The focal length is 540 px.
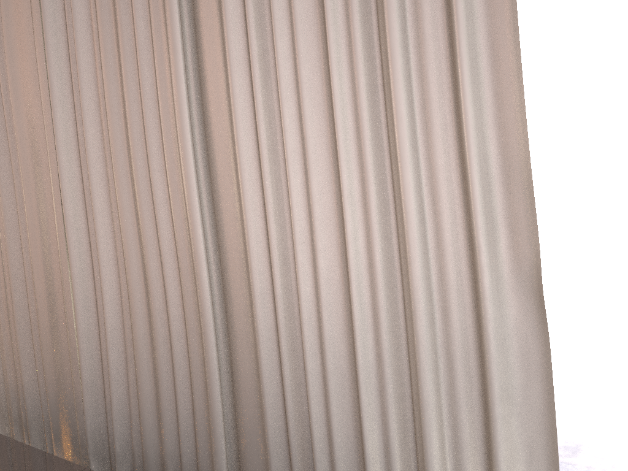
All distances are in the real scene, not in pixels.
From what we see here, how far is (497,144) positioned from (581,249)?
5300mm

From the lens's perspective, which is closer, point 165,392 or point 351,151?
point 351,151

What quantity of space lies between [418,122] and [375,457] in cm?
57

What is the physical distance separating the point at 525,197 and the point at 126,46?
940mm

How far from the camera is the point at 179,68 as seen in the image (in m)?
1.13

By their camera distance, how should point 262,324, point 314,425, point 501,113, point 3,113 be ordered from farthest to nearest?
point 3,113, point 262,324, point 314,425, point 501,113

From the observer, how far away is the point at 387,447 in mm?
927

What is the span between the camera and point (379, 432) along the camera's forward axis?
0.94 metres

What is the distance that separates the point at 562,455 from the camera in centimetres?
164

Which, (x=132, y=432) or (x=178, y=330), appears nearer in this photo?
(x=178, y=330)

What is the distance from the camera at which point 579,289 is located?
3.76 meters

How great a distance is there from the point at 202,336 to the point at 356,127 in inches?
22.8

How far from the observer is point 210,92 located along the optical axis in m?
1.11

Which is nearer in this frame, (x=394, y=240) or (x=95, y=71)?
(x=394, y=240)

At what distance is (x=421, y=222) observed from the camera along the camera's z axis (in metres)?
0.85

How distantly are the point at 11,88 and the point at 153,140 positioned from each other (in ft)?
1.98

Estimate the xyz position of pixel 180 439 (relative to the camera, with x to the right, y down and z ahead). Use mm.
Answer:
(-306, 530, 1248)

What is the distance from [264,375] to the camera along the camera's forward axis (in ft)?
3.50

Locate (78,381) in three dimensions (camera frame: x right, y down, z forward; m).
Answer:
(-0.63, 0.46, 1.46)

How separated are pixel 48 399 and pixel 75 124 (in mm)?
789

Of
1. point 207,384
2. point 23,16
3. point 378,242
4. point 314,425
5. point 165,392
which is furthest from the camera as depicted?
point 23,16

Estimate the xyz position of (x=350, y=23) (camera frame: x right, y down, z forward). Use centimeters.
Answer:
(6, -31, 90)

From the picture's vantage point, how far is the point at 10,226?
1601mm
